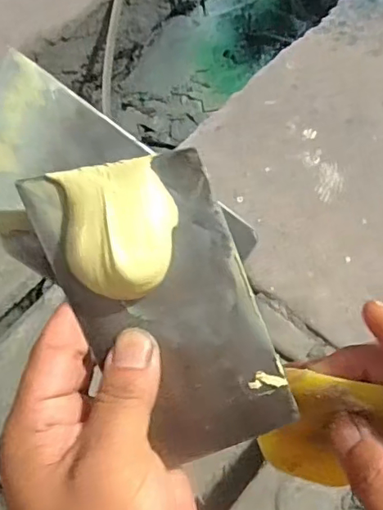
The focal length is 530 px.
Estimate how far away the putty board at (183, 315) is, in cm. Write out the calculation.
Edges: (57, 172), (177, 466)
True size: about 13.2 cm
Size in pixels = sqrt((177 - 57)^2 + (466 - 172)^2) = 318 px
Distance = focal length * true size / size in pixels = 530 * 13.2 / 318 = 22.0 cm
